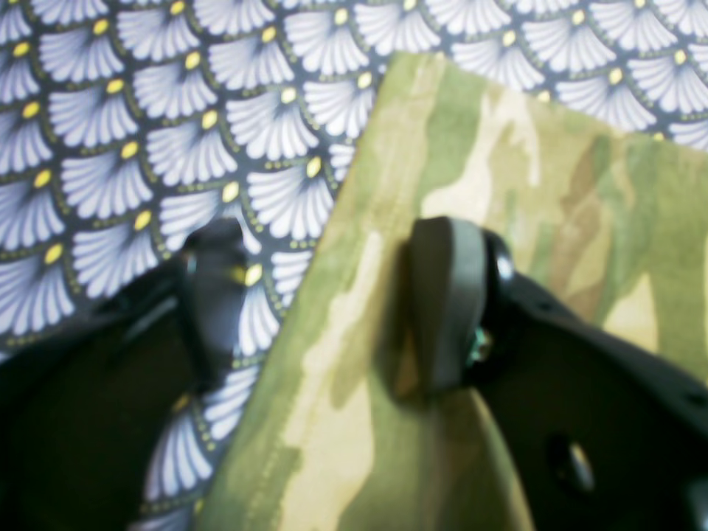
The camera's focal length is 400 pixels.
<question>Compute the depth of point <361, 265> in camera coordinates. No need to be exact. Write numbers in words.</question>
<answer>Twelve centimetres</answer>
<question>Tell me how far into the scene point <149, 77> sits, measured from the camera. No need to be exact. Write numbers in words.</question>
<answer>Fourteen centimetres</answer>
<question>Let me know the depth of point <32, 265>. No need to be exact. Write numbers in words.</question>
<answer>Twelve centimetres</answer>
